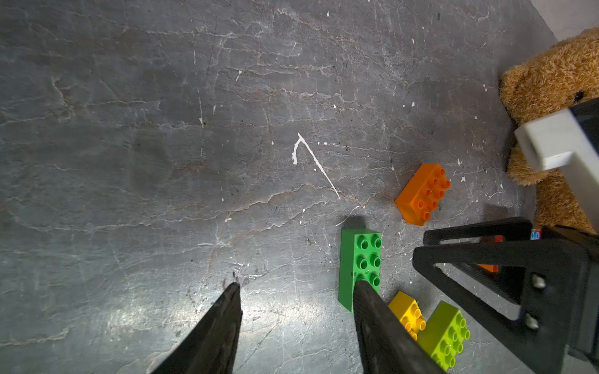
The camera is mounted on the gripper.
(1) Suppose the planner mirrors the frame horizontally. Which side, right or left, holds the adjoining orange brick seen at (x=419, y=199)?
Solution: left
(2) Sweeping sideways from the photo's centre, which direction gets you to the adjoining orange brick seen at (x=419, y=199) before you hit the edge, right or left?
Solution: right
